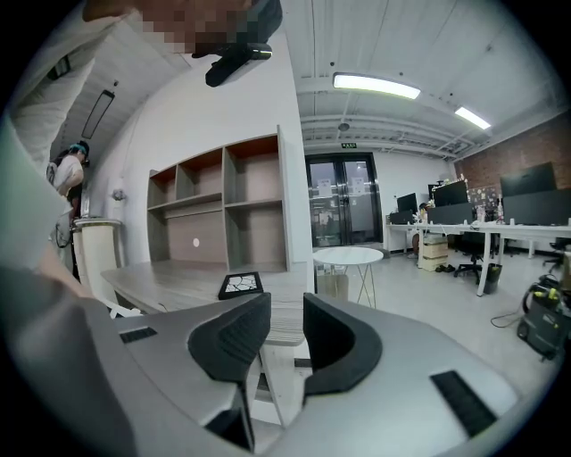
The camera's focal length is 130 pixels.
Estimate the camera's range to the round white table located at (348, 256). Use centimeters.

The camera is 83.2 centimeters from the round white table located at (348, 256).

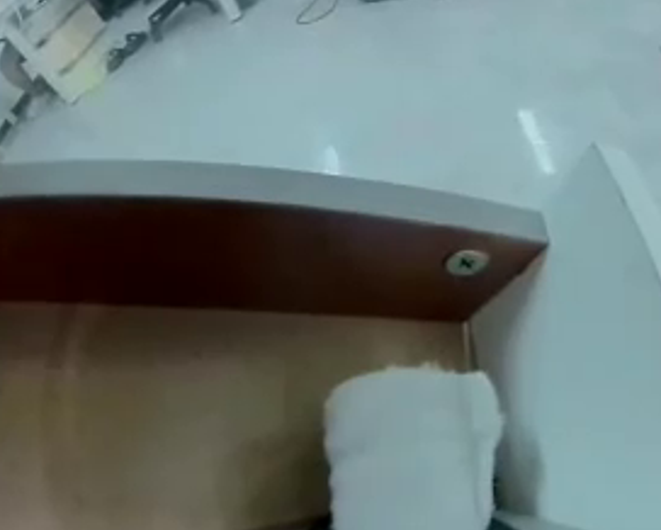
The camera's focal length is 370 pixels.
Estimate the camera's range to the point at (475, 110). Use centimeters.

The camera is 98.5 centimeters from the point at (475, 110).

